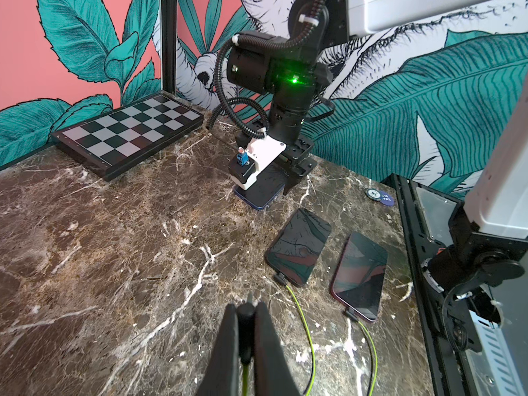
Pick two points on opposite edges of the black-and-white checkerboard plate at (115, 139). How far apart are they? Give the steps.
Actual span ≈ 28.3 cm
Edge pixels: (74, 158), (197, 112)
Span in pixels = √((197 - 74)² + (158 - 112)²) = 131 px
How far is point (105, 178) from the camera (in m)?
0.409
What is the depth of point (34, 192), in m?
0.363
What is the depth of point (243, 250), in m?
0.376
